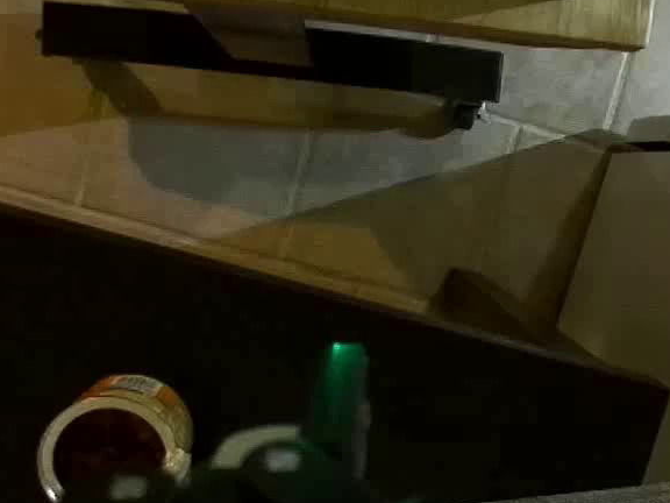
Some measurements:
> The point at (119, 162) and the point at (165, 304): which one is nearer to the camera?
the point at (165, 304)
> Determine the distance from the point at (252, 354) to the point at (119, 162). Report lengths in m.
0.83 meters
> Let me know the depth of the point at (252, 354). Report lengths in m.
0.61 meters
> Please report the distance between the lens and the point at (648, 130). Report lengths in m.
1.27 meters
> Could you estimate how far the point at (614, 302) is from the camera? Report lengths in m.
1.19 meters
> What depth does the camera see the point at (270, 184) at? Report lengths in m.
1.37 meters
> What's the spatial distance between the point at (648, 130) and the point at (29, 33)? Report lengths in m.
0.94 meters
